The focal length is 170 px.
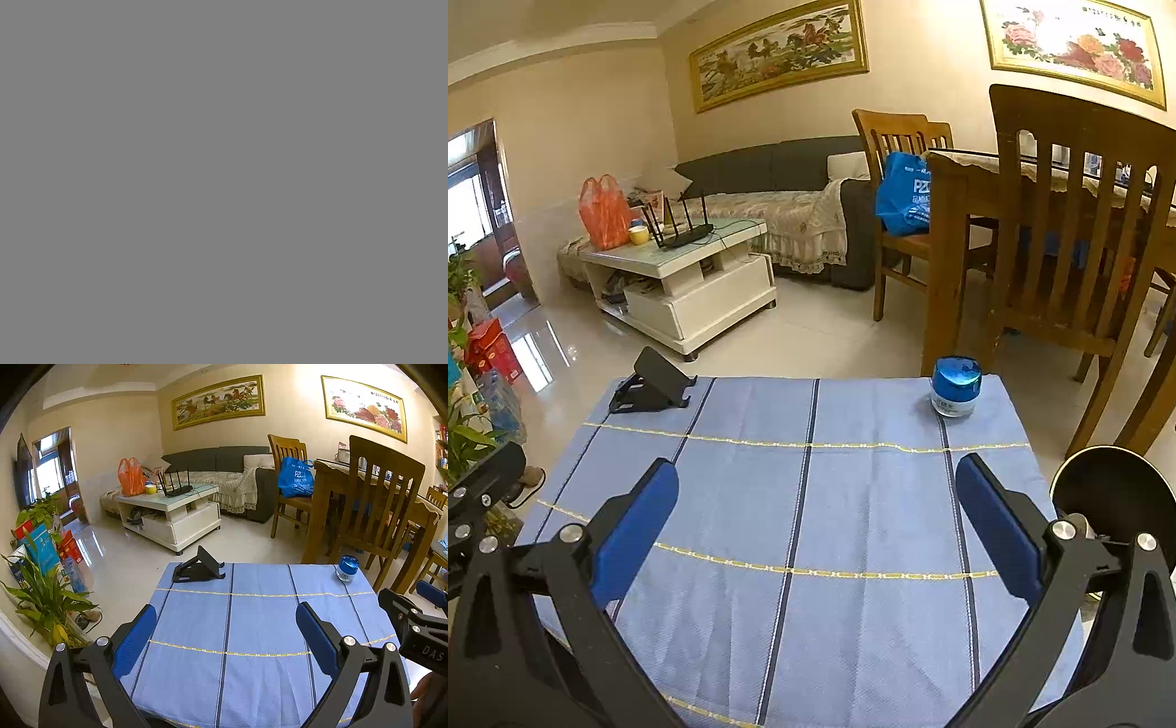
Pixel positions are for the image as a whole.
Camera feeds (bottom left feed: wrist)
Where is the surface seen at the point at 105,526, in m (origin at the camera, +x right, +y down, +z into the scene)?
(-1.848, -0.471, 2.159)

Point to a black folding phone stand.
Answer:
(200, 566)

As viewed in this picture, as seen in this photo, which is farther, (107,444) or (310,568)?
(107,444)

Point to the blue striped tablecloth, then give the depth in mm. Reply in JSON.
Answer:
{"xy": [252, 630], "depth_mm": 331}

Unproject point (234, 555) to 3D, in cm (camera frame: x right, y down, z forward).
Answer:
(7.8, -1.5, 134.0)

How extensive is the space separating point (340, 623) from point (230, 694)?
0.286 meters

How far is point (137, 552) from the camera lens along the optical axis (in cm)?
148.8

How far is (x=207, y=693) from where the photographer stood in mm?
225

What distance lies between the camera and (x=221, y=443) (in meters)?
2.329

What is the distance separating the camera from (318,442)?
1.584 m

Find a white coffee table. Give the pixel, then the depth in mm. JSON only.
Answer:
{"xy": [171, 510], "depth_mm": 1174}

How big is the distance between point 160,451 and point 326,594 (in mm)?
3893

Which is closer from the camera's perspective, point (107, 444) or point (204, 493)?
point (204, 493)

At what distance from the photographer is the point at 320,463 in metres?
0.657

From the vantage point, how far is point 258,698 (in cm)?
21.3

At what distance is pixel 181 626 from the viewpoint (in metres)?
0.347

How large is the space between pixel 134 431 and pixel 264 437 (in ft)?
8.034

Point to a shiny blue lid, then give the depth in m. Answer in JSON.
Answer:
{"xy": [346, 569], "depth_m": 0.396}

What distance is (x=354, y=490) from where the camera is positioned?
601mm

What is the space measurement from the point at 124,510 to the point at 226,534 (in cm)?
129.8

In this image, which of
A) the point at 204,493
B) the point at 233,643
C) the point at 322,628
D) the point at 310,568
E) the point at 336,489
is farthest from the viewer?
the point at 204,493
